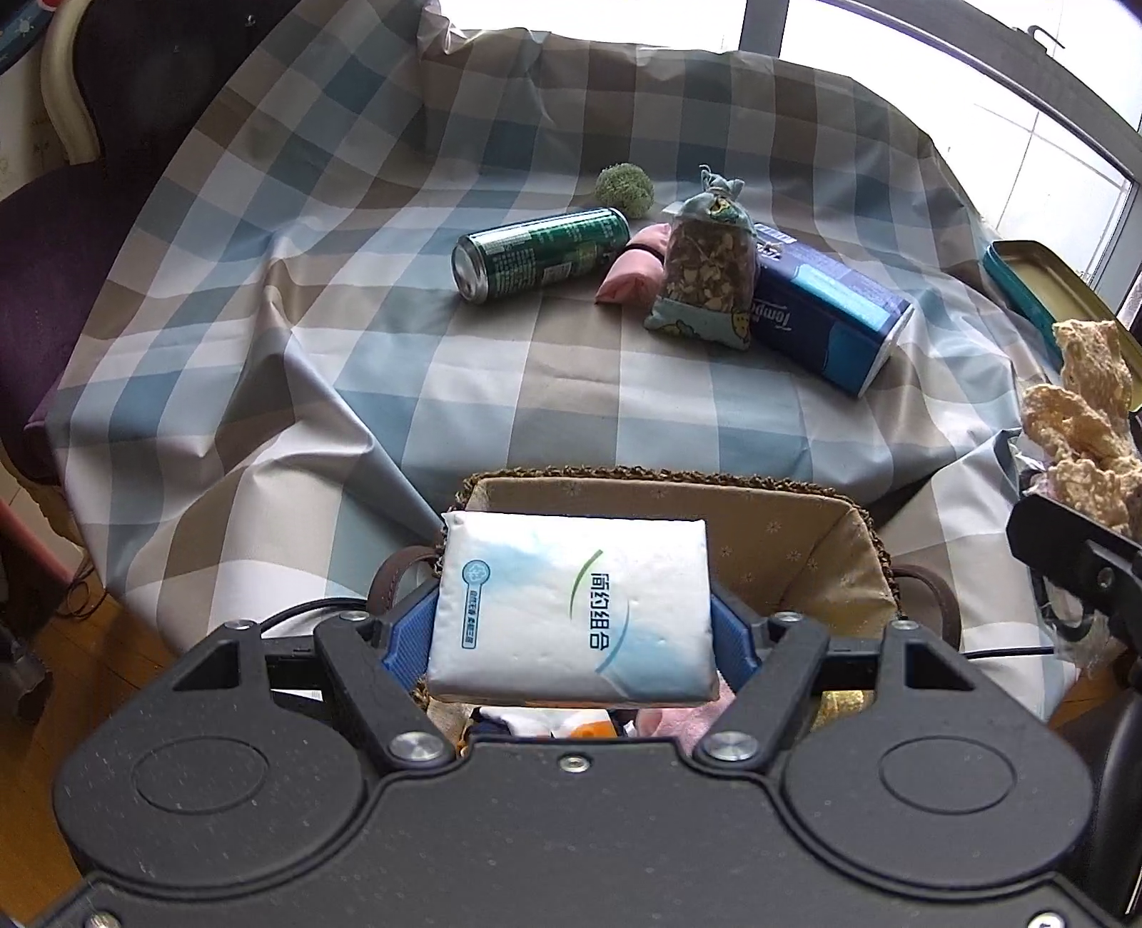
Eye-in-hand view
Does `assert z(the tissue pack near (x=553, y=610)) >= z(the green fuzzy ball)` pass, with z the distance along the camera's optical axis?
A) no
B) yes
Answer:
A)
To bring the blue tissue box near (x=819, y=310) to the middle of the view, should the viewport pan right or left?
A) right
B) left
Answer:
A)
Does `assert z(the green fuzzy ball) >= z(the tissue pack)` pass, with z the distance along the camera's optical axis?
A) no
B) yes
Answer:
B)
